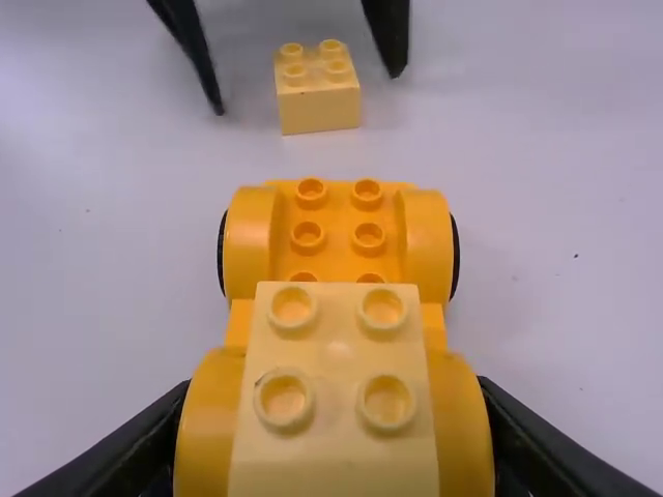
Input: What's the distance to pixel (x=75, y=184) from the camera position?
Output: 0.154 m
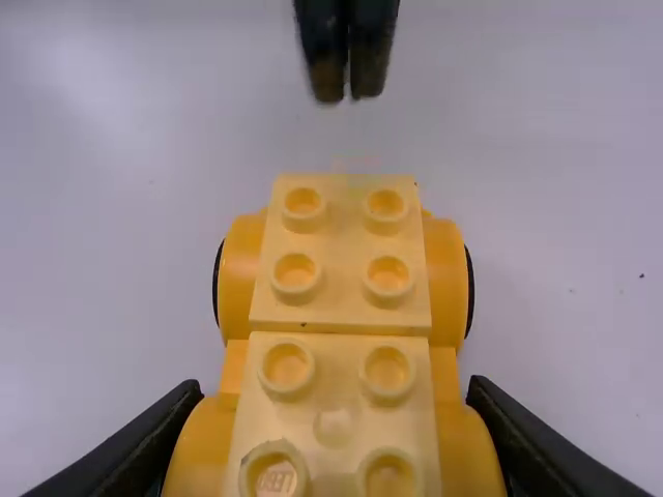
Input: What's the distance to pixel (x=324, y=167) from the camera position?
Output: 0.153 m
